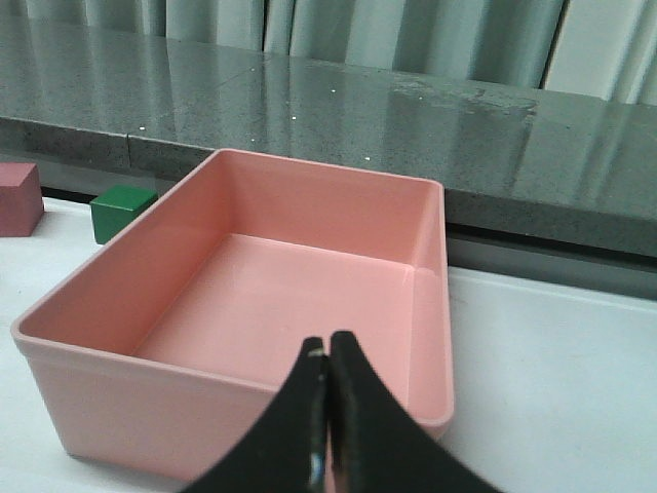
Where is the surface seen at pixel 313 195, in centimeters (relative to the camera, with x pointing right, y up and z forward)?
(-1.2, 4.2, 53.8)

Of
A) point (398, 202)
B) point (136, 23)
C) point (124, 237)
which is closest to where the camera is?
point (124, 237)

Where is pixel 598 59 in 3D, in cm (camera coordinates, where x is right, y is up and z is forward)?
(55.5, 35.6, 103.5)

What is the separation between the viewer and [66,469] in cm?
31.7

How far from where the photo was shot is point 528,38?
1.07 metres

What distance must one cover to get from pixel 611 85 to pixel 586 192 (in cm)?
61.6

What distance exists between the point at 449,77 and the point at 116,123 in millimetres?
769

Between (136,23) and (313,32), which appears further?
(136,23)

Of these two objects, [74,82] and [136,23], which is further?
[136,23]

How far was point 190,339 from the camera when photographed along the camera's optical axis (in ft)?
1.37

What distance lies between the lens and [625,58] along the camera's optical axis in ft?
3.33

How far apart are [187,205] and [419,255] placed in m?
0.24

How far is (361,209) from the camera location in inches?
21.15

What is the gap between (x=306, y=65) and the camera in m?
1.04

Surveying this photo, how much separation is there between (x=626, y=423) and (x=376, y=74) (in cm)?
81.7

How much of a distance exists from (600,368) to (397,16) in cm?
84.2

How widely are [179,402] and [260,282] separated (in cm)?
23.2

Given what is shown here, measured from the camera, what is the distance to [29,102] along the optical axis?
622 mm

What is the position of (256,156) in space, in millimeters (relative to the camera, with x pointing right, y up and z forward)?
(-72, 81, 528)

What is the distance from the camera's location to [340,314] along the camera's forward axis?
1.543ft

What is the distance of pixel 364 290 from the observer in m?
0.51

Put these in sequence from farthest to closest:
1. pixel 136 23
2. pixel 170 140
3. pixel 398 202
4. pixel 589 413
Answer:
pixel 136 23 → pixel 170 140 → pixel 398 202 → pixel 589 413

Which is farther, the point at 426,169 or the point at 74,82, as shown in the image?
the point at 74,82
